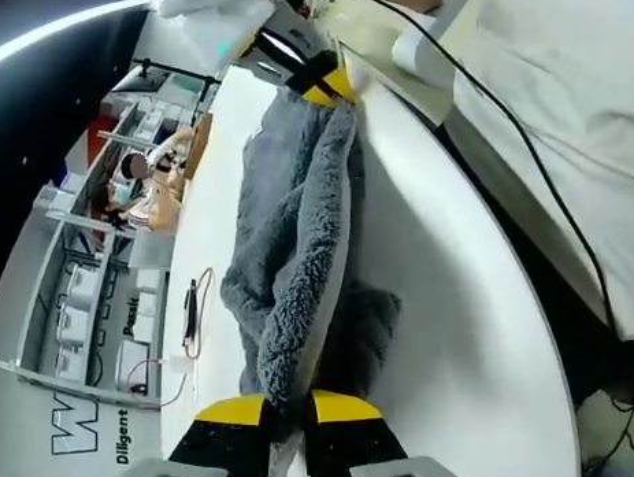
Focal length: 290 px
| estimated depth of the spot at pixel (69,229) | 2088 mm |
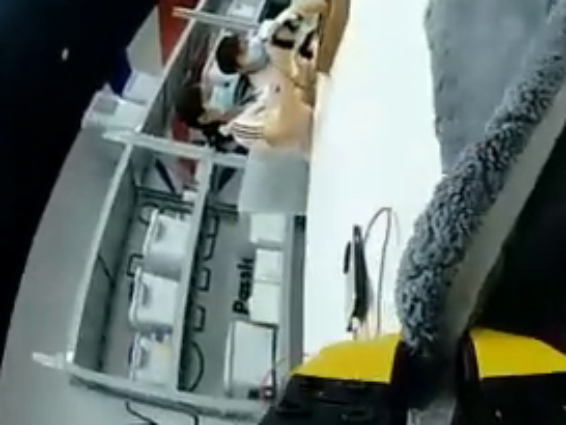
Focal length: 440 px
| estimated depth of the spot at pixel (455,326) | 106 mm |
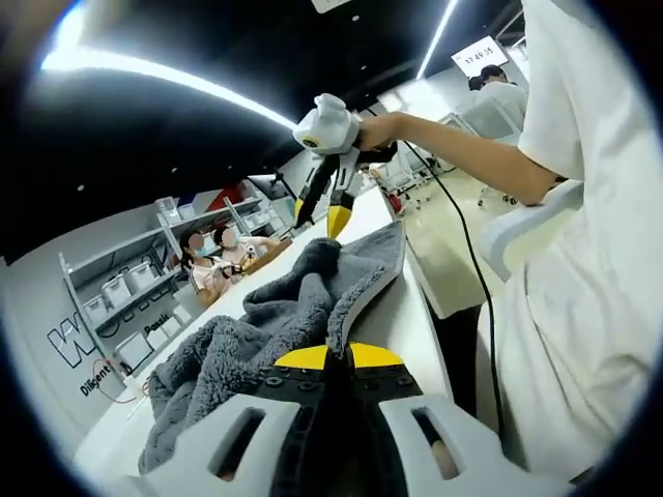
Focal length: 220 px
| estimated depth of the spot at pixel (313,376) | 76 mm |
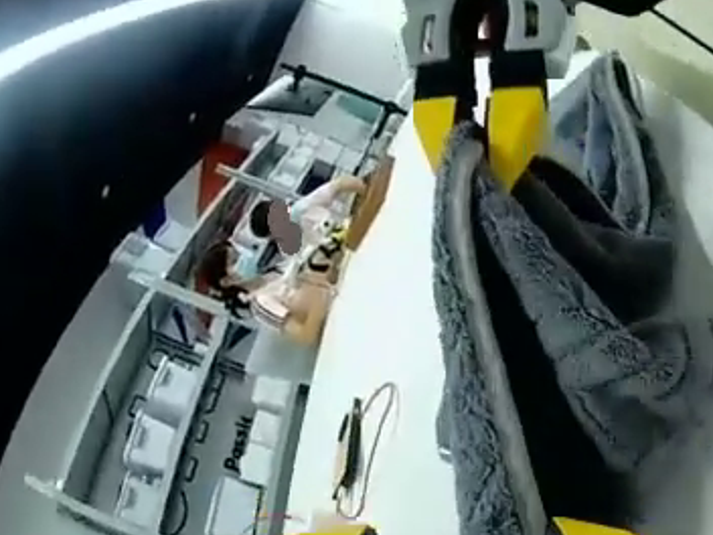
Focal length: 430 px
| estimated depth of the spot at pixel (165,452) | 1938 mm |
